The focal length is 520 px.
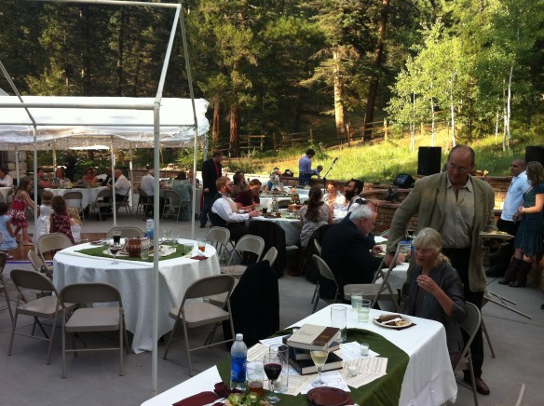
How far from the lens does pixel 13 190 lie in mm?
13996

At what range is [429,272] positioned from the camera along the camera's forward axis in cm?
359

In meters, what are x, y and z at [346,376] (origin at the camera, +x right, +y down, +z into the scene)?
(0.37, 0.86, 2.57)

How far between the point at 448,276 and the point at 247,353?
5.25ft

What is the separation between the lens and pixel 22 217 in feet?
31.4

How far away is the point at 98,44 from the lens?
32654 mm

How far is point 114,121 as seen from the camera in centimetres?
758

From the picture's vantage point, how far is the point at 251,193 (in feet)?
32.9

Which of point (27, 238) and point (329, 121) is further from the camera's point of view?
point (329, 121)

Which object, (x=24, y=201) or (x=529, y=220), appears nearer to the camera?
(x=529, y=220)

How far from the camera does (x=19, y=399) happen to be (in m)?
3.94

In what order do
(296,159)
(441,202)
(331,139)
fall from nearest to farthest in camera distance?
1. (441,202)
2. (296,159)
3. (331,139)

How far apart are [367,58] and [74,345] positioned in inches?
1022

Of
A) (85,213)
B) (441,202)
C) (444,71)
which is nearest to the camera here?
(441,202)

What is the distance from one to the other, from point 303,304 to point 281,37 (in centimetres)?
2547

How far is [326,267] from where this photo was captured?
531 cm

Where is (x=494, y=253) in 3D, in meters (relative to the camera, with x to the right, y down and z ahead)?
(3.44, 0.79, 8.02)

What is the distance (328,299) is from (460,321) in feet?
7.87

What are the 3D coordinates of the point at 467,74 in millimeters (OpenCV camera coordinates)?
(8875, -5867, 23601)

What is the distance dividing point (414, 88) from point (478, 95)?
3146 mm

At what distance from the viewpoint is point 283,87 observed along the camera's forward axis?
33318mm

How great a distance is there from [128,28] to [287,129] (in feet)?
40.2
